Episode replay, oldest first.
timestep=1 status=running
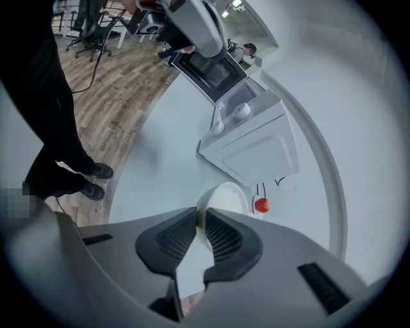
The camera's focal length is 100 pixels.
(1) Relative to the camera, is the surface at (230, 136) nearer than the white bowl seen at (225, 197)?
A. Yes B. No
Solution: B
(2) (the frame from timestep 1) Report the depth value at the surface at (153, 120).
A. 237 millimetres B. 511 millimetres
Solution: A
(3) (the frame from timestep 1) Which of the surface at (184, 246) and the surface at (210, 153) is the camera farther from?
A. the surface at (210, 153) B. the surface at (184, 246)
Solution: A
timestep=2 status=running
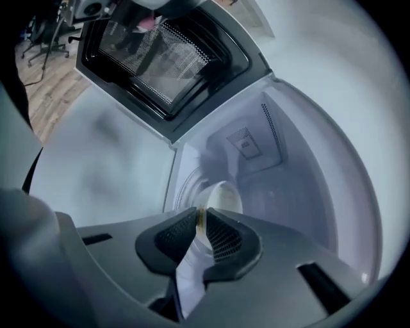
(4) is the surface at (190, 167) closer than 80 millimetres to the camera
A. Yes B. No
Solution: B
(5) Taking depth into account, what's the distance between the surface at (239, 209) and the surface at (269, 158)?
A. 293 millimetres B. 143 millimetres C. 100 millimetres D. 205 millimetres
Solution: D
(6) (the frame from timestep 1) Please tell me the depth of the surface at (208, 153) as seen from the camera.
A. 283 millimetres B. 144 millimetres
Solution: A
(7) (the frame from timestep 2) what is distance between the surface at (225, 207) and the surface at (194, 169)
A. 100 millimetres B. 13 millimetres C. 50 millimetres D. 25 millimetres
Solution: A
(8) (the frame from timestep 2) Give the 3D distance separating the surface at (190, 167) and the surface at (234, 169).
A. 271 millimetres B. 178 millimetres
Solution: B
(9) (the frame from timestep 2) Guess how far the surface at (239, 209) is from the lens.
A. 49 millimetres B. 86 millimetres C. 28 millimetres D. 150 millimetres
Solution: D
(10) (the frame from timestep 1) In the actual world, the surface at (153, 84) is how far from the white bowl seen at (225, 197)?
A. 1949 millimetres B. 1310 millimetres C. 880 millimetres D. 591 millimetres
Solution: A
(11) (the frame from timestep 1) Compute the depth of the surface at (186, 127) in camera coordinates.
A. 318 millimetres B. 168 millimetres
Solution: A
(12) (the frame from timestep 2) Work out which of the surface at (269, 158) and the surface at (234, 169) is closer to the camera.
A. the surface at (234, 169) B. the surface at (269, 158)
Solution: B
